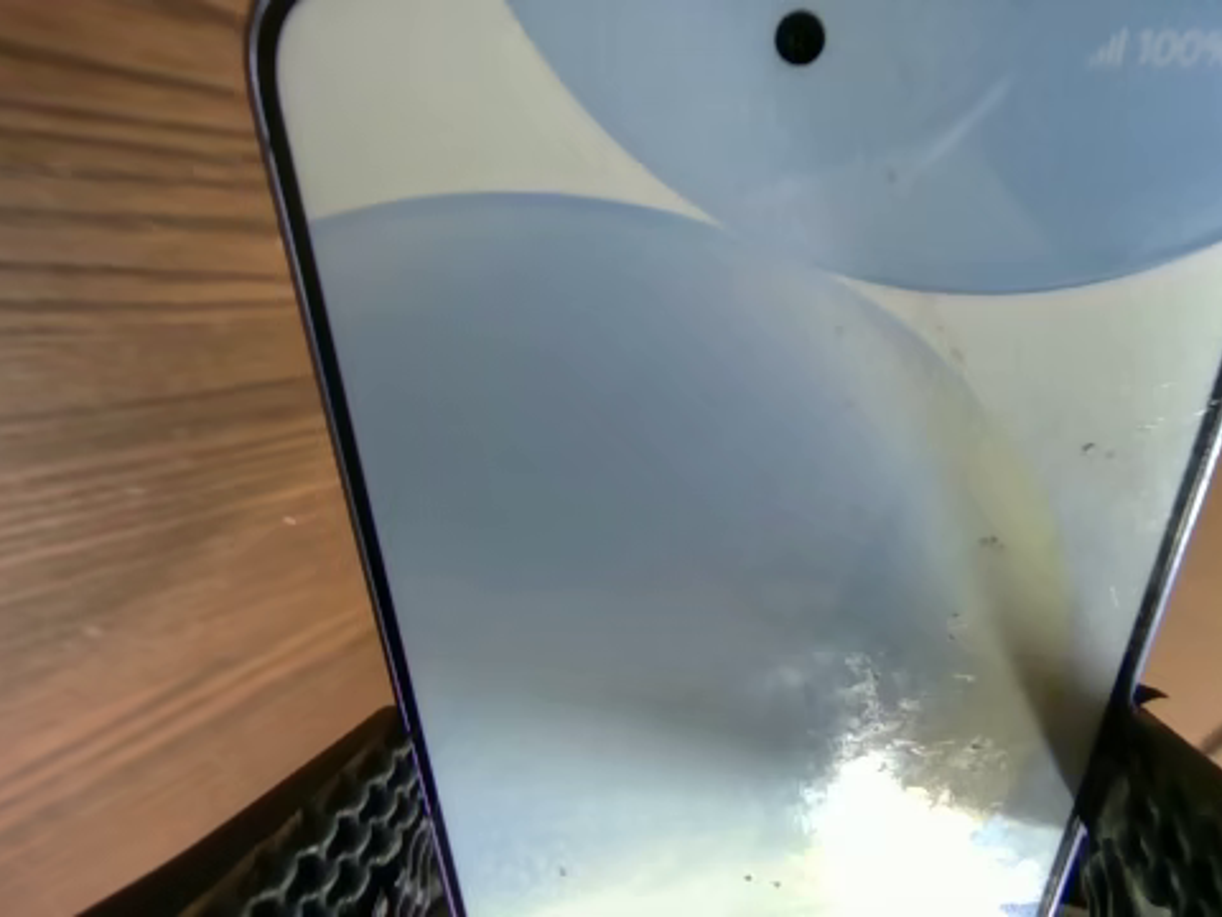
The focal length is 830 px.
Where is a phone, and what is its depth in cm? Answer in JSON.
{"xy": [787, 276], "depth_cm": 6.7}
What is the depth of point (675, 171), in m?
0.063
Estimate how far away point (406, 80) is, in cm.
6.0
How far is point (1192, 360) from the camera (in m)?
0.069
